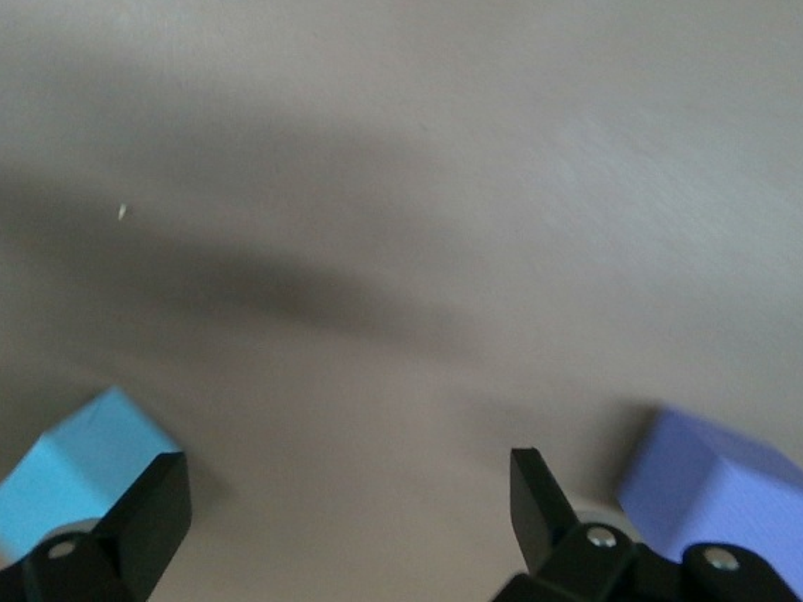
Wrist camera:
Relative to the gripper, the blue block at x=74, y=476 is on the left.
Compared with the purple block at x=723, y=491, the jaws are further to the left in the image.
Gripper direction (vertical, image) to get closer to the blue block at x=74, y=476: down.
